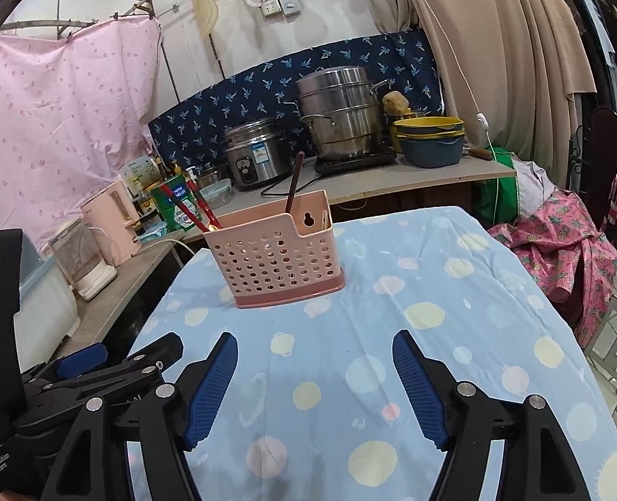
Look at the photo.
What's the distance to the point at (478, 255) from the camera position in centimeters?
38.1
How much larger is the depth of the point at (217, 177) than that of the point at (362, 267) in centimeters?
69.9
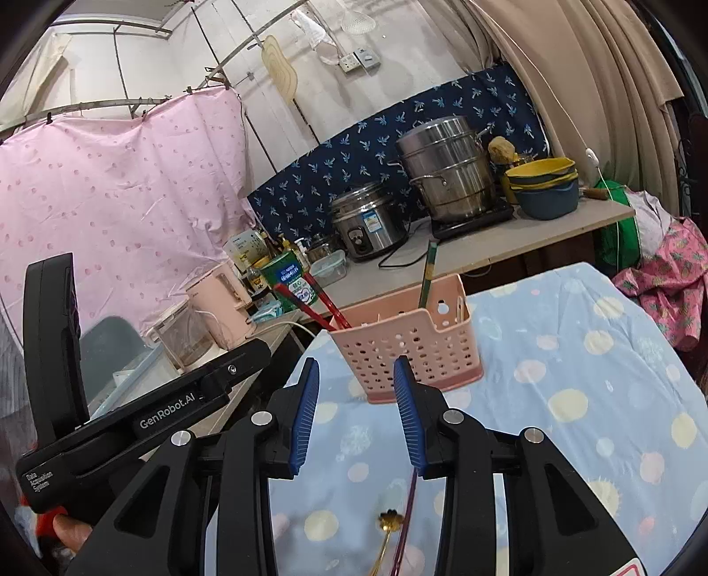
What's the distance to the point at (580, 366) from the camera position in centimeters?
26.5
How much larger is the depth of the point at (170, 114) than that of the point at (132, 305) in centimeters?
18.6
